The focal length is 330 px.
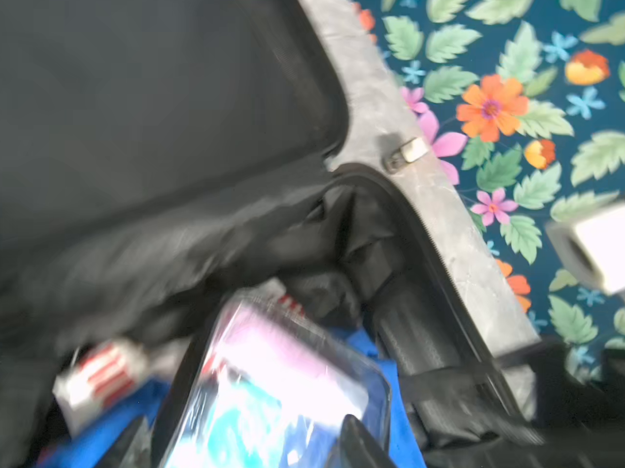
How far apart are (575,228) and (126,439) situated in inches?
7.76

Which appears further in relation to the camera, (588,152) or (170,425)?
(588,152)

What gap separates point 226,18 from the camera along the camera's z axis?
10.96 inches

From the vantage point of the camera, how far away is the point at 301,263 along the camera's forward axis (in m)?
0.316

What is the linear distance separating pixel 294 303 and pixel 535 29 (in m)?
0.469

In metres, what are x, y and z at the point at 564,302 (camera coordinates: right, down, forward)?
(0.385, 0.102, 0.593)

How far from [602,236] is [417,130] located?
1.350 ft

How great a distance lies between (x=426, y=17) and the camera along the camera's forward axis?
552 millimetres

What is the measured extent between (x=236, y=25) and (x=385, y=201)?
19.4cm

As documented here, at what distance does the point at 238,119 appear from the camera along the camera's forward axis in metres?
0.252

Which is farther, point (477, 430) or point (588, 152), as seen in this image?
point (588, 152)

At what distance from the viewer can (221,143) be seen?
23.6 centimetres

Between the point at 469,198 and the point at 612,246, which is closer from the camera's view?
the point at 612,246

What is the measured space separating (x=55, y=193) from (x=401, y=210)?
10.34 inches

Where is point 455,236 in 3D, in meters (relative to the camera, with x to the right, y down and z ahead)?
(0.199, 0.005, 0.518)

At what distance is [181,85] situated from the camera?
0.233 meters

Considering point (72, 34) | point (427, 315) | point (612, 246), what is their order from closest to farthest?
point (612, 246) → point (72, 34) → point (427, 315)

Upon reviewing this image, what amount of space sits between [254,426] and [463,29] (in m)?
0.569

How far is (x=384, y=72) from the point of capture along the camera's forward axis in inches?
21.55

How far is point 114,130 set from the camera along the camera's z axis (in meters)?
0.193

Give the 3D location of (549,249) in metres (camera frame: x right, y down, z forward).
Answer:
(0.352, 0.025, 0.577)

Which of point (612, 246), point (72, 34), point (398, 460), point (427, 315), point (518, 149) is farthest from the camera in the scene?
point (518, 149)

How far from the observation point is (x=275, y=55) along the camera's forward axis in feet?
0.972
